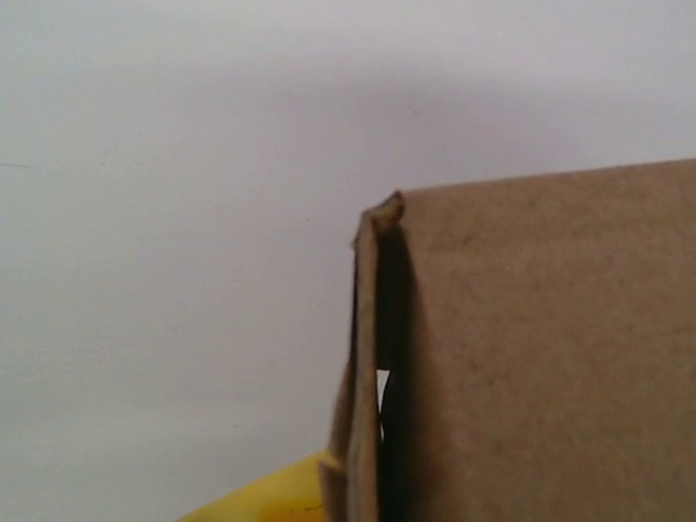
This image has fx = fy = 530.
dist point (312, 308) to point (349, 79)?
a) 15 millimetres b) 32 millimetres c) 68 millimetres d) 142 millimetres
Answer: d)
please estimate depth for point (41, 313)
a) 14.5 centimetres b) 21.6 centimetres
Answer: b)
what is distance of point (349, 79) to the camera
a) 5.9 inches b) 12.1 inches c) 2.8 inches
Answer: b)
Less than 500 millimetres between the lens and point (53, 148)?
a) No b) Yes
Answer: b)
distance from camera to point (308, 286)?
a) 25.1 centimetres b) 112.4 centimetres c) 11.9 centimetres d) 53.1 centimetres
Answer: a)
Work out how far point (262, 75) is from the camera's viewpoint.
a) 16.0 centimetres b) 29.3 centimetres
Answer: b)
